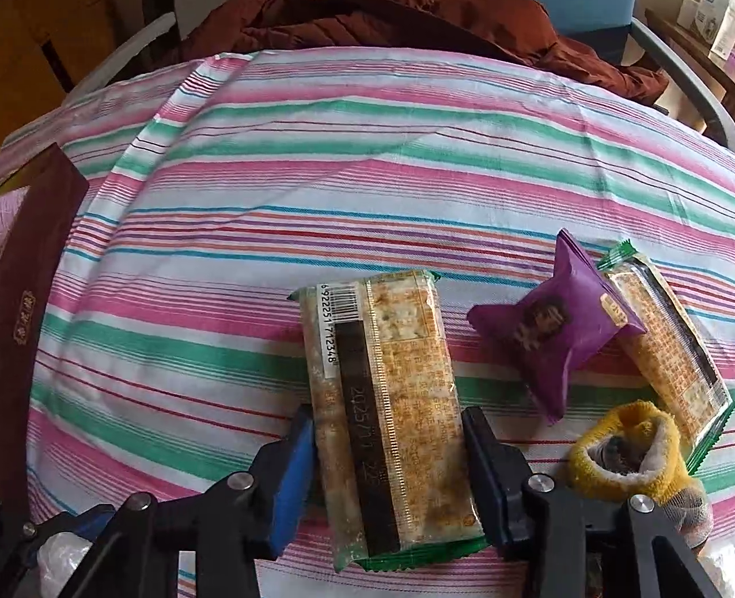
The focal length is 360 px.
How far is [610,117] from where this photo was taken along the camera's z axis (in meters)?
0.216

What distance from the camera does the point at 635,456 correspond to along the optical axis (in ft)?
0.271

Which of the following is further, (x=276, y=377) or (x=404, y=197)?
(x=404, y=197)

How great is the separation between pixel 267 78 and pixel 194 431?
0.896 feet

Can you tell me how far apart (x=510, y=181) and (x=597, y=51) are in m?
0.743

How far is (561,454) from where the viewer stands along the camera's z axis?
117mm

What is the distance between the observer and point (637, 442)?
89 millimetres

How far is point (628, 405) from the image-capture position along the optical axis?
112mm

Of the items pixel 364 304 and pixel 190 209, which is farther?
pixel 190 209

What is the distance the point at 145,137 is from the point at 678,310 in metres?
0.381

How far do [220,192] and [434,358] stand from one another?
155mm

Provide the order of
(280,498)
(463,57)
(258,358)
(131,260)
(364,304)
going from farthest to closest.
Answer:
(463,57), (131,260), (258,358), (364,304), (280,498)

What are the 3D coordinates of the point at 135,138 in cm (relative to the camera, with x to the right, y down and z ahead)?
(-19.6, -13.7, 22.9)

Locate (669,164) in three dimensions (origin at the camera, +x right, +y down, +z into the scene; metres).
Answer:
(0.239, -0.115, 0.193)

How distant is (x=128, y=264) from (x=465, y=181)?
19.6cm

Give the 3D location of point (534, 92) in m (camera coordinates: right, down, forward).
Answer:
(0.130, -0.169, 0.228)

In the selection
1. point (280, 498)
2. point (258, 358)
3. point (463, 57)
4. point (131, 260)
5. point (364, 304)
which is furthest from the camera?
point (463, 57)

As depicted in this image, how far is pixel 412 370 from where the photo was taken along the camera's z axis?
112mm

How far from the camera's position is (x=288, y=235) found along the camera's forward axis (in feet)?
0.562

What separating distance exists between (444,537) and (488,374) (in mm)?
68

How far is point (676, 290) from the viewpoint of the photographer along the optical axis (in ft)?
0.479

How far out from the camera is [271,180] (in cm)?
19.0

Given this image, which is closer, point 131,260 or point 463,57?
point 131,260
